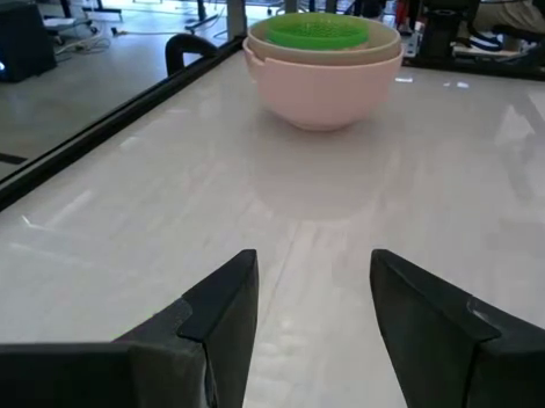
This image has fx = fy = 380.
How far do the fingertips need to slide left or right to match up with the outer salmon-pink bowl at pixel (320, 96)?
(A) 3.2 cm left
(B) 3.2 cm right

B

Report the depth value at the outer salmon-pink bowl at pixel (320, 96).
(A) 39.2 cm
(B) 64.2 cm

A

Tell me whether the hand should shift up or down, as the wrist camera sees it, to point at the outer salmon-pink bowl at pixel (320, 96).
(A) up
(B) down

A

